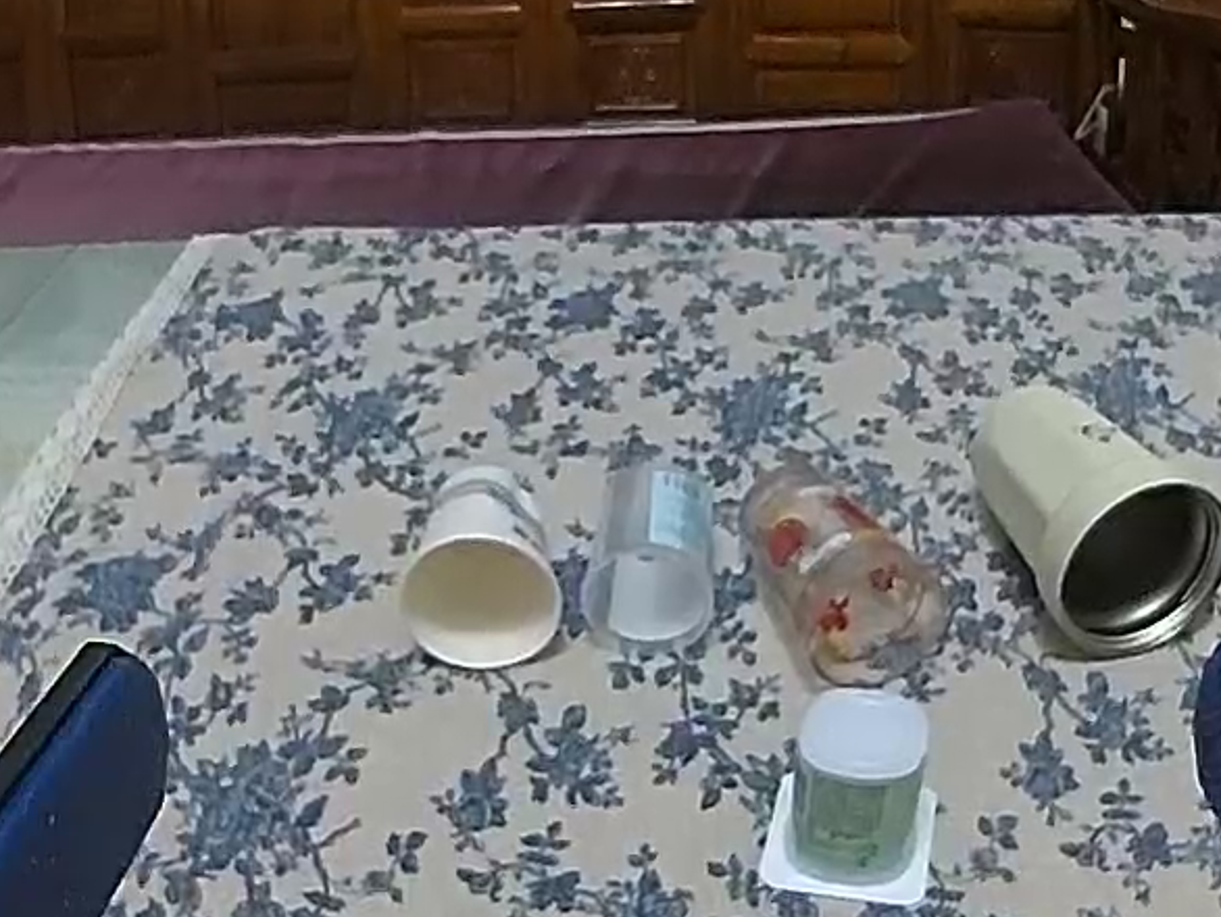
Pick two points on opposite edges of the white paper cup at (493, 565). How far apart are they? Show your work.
True span ≈ 6.6 cm
Endpoints: (402, 584), (547, 554)
Span in the image = √((547 - 402)² + (584 - 554)²) = 148 px
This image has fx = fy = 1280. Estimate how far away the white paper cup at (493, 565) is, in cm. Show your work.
Depth = focal length × true span / span in the image = 1280 × 6.6 / 148 = 57.1 cm
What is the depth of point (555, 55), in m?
1.619
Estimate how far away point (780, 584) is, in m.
0.553
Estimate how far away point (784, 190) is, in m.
1.382
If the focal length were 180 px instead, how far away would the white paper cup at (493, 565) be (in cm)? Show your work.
Depth = focal length × true span / span in the image = 180 × 6.6 / 148 = 8.0 cm
